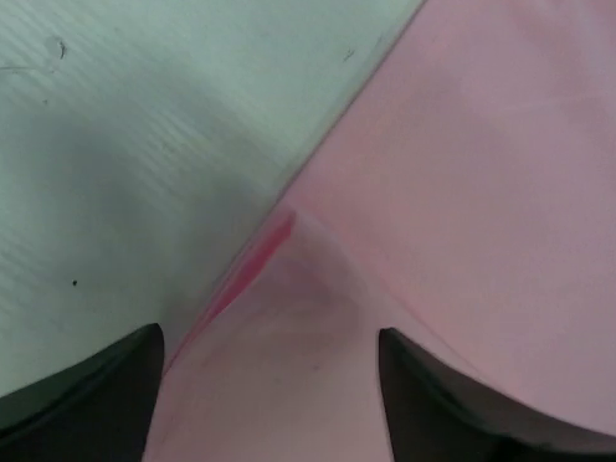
Please estimate how far the pink cloth seen at [491, 208] lies ahead of the gripper tips along its pointing axis. 7.2 centimetres
teleop check: sideways distance from claw to the pink cloth seen at [491, 208]? right by 8.9 centimetres
